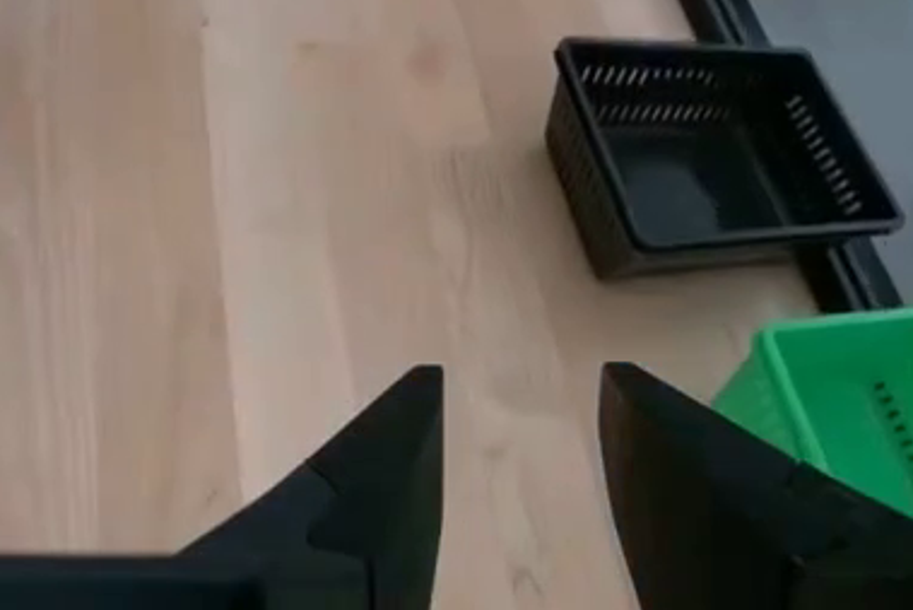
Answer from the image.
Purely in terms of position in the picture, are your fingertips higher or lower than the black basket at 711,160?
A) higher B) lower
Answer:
B) lower
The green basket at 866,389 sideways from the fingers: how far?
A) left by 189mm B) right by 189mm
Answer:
B) right by 189mm
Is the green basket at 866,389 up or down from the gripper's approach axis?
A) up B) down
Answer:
B) down
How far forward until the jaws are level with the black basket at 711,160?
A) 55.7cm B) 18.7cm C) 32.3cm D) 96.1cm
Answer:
C) 32.3cm
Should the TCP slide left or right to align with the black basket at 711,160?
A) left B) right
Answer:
B) right
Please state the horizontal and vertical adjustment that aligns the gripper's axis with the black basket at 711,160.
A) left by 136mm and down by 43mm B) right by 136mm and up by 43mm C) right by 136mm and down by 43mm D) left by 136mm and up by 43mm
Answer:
C) right by 136mm and down by 43mm
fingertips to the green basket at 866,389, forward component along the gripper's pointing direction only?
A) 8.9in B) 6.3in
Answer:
A) 8.9in
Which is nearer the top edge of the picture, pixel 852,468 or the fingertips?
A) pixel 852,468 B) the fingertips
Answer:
B) the fingertips
